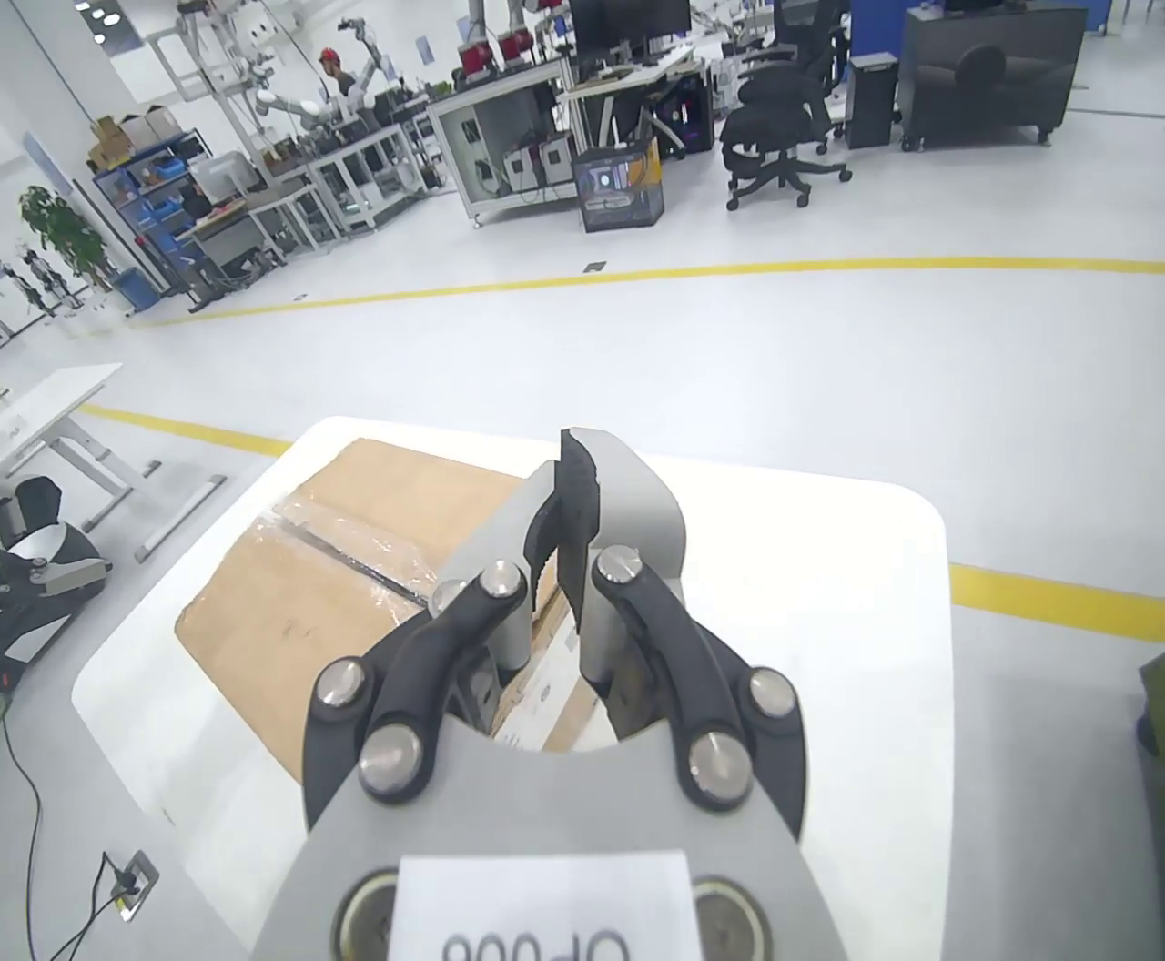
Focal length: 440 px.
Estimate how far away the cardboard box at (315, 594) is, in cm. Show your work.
Real span: about 24.3 cm
Opposite edges: (233, 705), (422, 453)
Span in pixels = sqrt((422 - 233)^2 + (705 - 453)^2) = 315 px
Depth = focal length * real span / span in pixels = 440 * 24.3 / 315 = 33.9 cm
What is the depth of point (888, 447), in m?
1.177
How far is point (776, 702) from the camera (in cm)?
6.8
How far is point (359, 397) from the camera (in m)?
2.153
